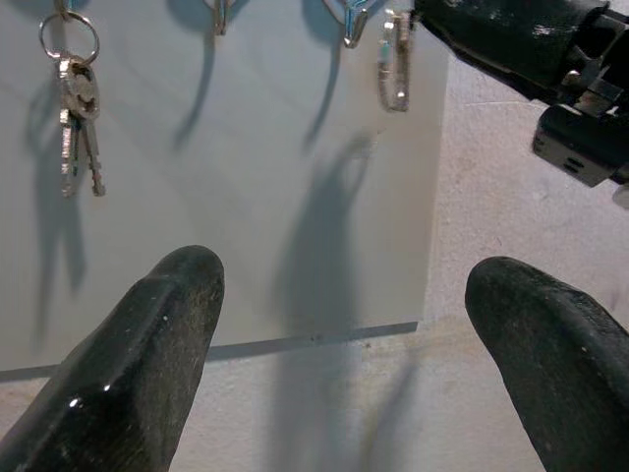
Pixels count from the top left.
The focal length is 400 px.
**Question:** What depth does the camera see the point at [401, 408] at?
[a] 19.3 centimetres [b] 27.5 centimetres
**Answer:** b

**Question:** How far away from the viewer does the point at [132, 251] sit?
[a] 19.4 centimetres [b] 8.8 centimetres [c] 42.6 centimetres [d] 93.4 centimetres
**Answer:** a

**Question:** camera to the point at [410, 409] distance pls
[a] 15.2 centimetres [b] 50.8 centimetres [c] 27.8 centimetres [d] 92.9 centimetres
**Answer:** c

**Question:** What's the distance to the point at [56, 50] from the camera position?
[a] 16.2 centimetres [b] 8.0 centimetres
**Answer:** a

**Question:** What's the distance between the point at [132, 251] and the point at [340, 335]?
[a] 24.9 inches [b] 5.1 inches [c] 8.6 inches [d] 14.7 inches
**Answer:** b

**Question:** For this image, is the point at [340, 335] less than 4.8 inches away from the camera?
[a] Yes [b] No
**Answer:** b

